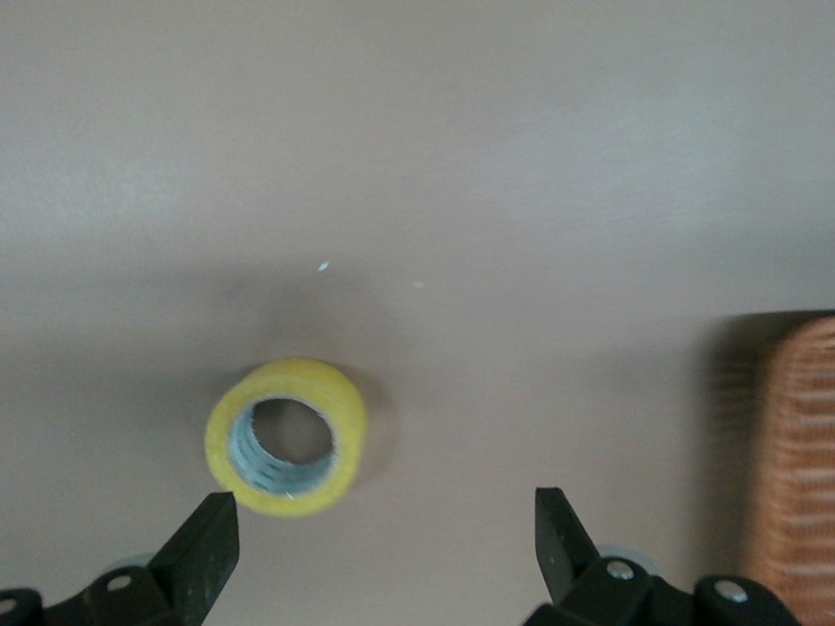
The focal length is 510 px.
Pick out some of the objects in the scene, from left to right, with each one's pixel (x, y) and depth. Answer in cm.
yellow tape roll: [260, 481], 36.8 cm
brown woven basket: [791, 544], 35.1 cm

